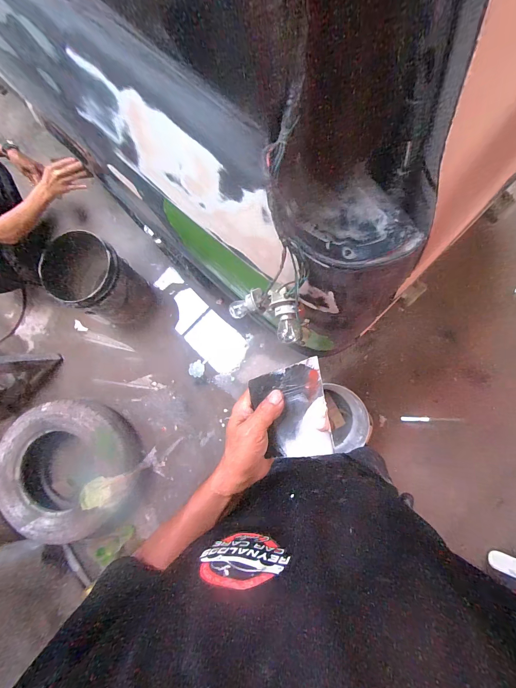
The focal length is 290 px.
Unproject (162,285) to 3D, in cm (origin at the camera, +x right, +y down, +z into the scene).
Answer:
(-57.0, -33.9, 176.2)

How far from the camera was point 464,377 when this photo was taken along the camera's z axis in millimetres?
1358

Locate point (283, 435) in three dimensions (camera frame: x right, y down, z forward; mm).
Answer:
(32, 115, 348)

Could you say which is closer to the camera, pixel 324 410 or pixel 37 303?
pixel 324 410

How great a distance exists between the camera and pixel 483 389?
4.289 ft

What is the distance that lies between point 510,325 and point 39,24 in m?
1.557

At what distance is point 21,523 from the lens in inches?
46.96

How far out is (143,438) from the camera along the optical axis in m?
1.377

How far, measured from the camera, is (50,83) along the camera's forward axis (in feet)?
1.519

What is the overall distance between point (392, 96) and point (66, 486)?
167.1 centimetres

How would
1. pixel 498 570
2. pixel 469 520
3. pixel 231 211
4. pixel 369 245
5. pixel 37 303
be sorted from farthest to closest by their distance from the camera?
pixel 37 303
pixel 469 520
pixel 498 570
pixel 231 211
pixel 369 245

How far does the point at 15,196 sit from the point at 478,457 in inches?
105.56

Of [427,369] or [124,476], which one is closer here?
[124,476]

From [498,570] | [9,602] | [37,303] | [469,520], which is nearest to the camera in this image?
[9,602]

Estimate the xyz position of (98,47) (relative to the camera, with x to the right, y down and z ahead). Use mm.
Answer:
(-161, -298, 321)

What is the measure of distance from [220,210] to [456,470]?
1.686 metres

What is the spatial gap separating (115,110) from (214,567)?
51.0 centimetres

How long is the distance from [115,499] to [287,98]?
1.406m

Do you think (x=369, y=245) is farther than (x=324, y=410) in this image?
No

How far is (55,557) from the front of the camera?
1.138 m

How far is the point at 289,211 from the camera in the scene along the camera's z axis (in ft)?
0.946

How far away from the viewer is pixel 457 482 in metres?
1.367

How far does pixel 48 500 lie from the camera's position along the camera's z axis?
4.143ft
